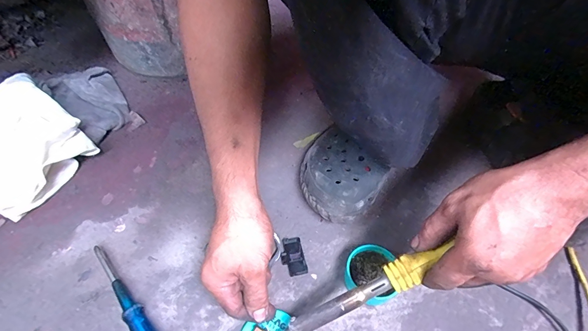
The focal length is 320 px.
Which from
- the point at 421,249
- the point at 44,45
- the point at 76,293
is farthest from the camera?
the point at 44,45

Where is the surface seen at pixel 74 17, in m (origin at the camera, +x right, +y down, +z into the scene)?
(-0.498, -0.337, 0.730)

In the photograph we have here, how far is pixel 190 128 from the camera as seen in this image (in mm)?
524

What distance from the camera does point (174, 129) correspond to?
52.5 cm

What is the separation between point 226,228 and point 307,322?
0.120 m

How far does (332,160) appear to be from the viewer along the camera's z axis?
1.390ft

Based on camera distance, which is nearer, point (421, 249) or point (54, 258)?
point (421, 249)

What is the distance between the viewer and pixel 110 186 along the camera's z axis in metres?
0.448

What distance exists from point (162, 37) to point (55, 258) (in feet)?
1.173

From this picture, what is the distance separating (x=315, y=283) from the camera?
37.1cm

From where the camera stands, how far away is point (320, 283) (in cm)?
37.1

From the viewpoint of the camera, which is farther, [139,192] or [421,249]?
[139,192]

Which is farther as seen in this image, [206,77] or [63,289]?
[63,289]

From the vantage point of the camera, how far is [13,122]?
41.6cm

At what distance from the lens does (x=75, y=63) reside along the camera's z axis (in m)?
0.663

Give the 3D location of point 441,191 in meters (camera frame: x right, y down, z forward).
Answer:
(0.212, 0.038, 0.461)

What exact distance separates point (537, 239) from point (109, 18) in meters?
0.616

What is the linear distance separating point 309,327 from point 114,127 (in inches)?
16.59

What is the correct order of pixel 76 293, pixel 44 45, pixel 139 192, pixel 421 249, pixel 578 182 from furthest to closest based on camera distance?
pixel 44 45
pixel 139 192
pixel 76 293
pixel 421 249
pixel 578 182

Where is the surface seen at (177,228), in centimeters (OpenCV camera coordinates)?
(-14.9, 8.1, 41.1)

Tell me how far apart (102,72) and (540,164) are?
0.659 m

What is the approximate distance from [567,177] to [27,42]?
2.982 feet

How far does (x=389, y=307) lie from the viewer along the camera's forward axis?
1.173 ft
